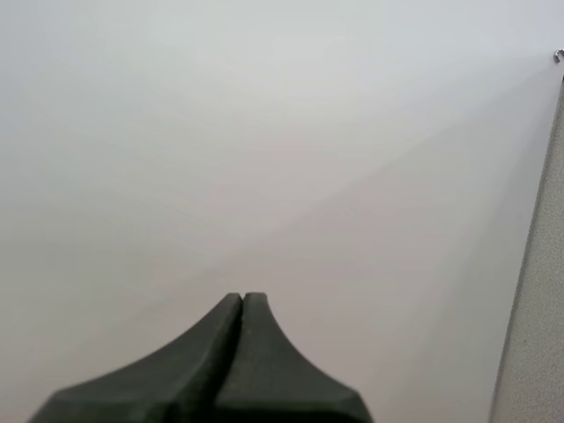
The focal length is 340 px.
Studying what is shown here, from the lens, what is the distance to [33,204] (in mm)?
399

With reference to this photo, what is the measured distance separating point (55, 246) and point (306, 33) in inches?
15.60

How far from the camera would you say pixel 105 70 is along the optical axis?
15.45 inches

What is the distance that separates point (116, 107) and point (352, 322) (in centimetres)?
40.5

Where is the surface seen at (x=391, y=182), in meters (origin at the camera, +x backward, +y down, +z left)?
(-0.450, -0.042, -0.142)

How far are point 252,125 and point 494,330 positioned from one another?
45.9 centimetres

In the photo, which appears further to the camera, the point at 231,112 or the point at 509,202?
the point at 509,202

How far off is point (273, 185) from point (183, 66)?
17.6 cm

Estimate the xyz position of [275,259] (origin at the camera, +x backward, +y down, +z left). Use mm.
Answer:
(-442, 58, 11)

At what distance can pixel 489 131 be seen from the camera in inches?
18.13

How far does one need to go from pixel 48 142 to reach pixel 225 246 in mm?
238

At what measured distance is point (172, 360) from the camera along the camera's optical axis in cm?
6.6

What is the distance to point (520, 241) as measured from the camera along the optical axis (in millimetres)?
488

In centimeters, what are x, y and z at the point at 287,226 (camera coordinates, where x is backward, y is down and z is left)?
(-43.9, 1.4, -0.4)

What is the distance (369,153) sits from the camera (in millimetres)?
441

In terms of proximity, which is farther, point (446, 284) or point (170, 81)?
point (446, 284)

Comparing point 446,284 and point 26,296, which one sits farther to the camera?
point 446,284

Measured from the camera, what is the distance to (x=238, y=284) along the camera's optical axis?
0.440m

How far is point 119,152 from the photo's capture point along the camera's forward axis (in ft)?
1.322

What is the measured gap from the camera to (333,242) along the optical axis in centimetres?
45.0

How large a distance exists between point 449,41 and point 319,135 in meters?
0.208
